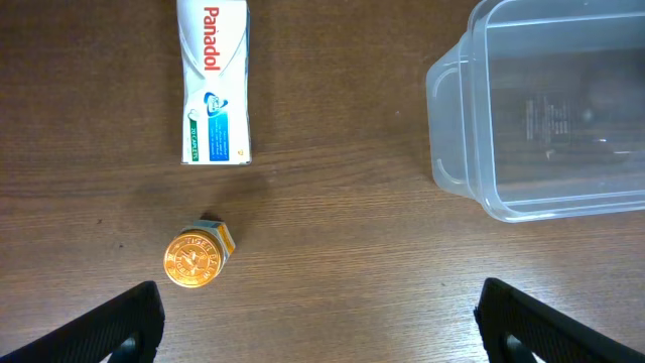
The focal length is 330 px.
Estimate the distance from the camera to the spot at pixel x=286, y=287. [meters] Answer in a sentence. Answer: The spot at pixel x=286, y=287 has a depth from the camera of 0.283 m.
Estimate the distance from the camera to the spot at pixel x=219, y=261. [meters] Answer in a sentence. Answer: The spot at pixel x=219, y=261 has a depth from the camera of 0.226 m.
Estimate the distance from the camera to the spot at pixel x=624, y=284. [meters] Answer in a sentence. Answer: The spot at pixel x=624, y=284 has a depth from the camera of 0.310 m.
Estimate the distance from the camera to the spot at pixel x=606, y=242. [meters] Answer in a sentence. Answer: The spot at pixel x=606, y=242 has a depth from the camera of 0.307 m.
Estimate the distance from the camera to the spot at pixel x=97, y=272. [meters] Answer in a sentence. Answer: The spot at pixel x=97, y=272 has a depth from the camera of 0.268 m.
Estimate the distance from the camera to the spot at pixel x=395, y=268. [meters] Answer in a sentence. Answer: The spot at pixel x=395, y=268 has a depth from the camera of 0.290 m.
